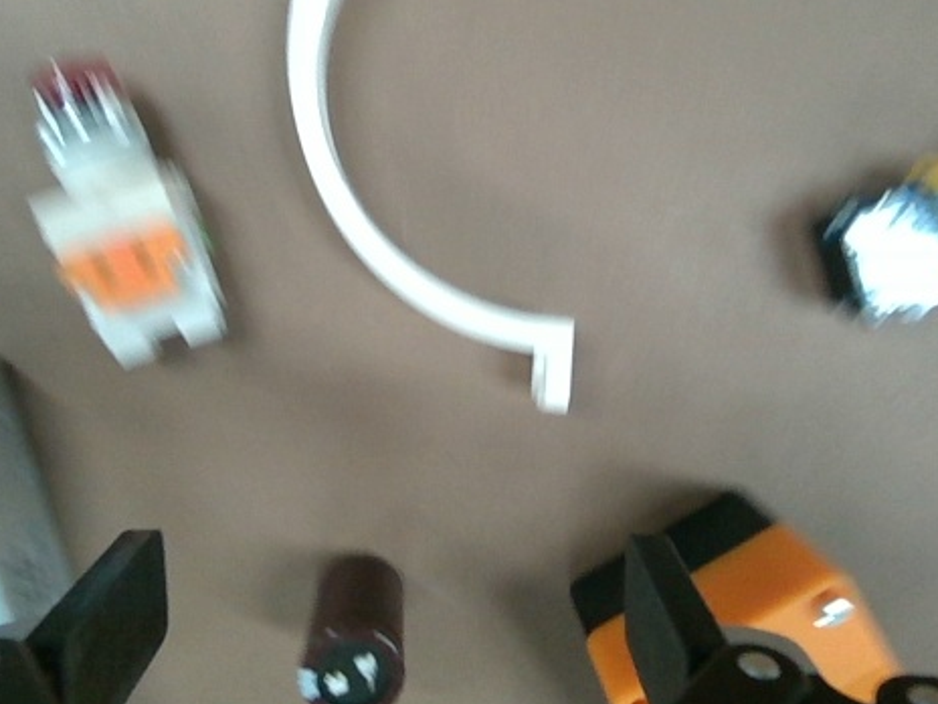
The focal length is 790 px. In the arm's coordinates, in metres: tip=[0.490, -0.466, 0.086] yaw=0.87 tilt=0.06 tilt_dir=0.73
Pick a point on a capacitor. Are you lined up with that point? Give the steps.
Capacitor: at (352, 636)
Where the gripper would land: (398, 445)
Gap right in the image ≈ -0.013 m
Gap up in the image ≈ -0.041 m
Image right, in the arm's axes = (cos(yaw), sin(yaw)) = (cos(0.87), sin(0.87)) = (0.645, 0.764)
Image up, in the arm's axes = (-sin(yaw), cos(yaw)) = (-0.764, 0.645)
Move = gap right × image right + gap up × image up = -0.013 × (0.645, 0.764) + (-0.041) × (-0.764, 0.645) = (0.023, -0.036) m
Target = tip + move = (0.490, -0.466) + (0.023, -0.036) = (0.513, -0.502) m
Length of the move = √(0.023² + (-0.036)²) = 0.043 m
Lined up (within 0.02 m)? 0.043 ≥ 0.02, so no
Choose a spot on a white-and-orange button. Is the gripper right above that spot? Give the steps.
White-and-orange button: at (124, 243)
Where the gripper would land: (398, 445)
Gap right in the image ≈ -0.074 m
Gap up in the image ≈ 0.069 m
Image right, in the arm's axes = (cos(yaw), sin(yaw)) = (cos(0.87), sin(0.87)) = (0.645, 0.764)
Image up, in the arm's axes = (-sin(yaw), cos(yaw)) = (-0.764, 0.645)
Move = gap right × image right + gap up × image up = -0.074 × (0.645, 0.764) + 0.069 × (-0.764, 0.645) = (-0.100, -0.012) m
Target = tip + move = (0.490, -0.466) + (-0.100, -0.012) = (0.390, -0.478) m
Length of the move = √((-0.100)² + (-0.012)²) = 0.101 m
Lined up (within 0.02 m)? 0.101 ≥ 0.02, so no
